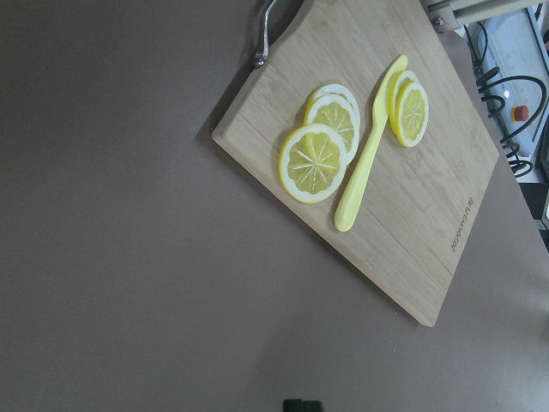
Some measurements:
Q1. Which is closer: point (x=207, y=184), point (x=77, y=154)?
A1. point (x=77, y=154)

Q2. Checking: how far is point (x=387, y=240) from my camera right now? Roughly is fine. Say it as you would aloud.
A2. thirty-seven centimetres

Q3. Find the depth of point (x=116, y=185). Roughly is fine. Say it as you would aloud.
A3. twenty-three centimetres

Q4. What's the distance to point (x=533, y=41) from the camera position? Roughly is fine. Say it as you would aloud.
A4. seventy-seven centimetres

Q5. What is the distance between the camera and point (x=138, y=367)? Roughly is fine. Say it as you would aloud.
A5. twenty-five centimetres

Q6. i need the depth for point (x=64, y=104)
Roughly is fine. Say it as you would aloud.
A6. twenty-one centimetres

